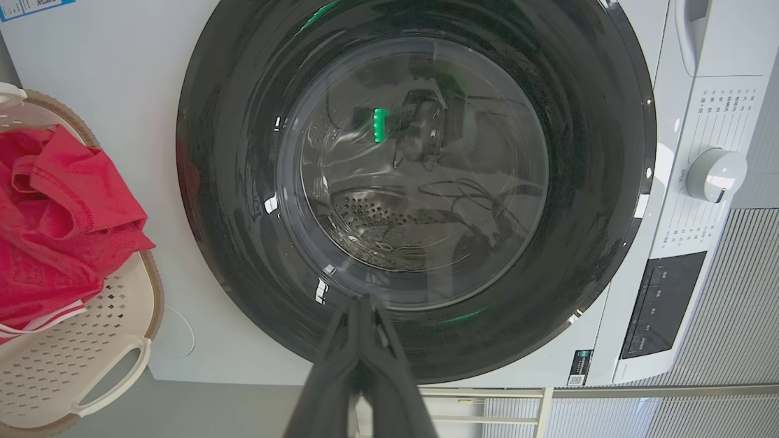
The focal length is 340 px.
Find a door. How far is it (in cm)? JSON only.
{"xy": [238, 85], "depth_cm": 29.9}
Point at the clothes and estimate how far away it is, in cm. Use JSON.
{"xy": [34, 230], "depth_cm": 25.7}
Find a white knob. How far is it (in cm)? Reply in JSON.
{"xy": [716, 173], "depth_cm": 31.4}
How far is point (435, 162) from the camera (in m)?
0.356
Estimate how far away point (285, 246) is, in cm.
38.8
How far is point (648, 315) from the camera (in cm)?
40.1
